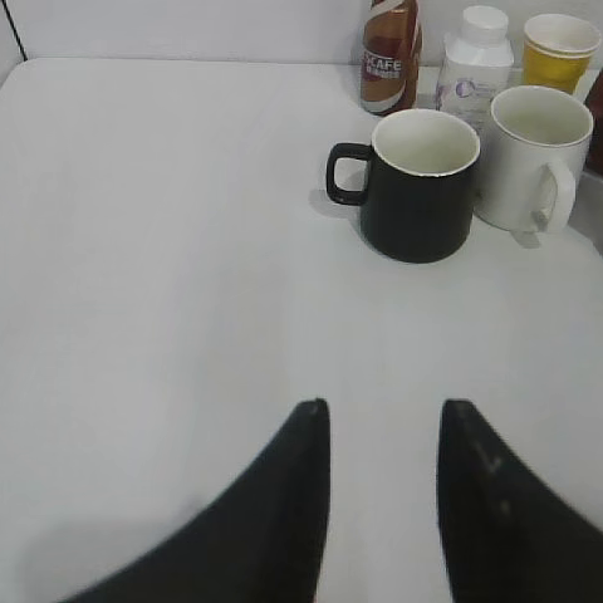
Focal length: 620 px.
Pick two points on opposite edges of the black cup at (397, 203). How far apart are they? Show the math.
Real size ≈ 11.1 cm
Endpoints: (390, 256), (410, 109)
Size in pixels = √((410 - 390)² + (256 - 109)²) = 148 px
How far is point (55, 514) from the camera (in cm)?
33.9
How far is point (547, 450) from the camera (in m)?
0.381
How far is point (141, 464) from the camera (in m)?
0.361
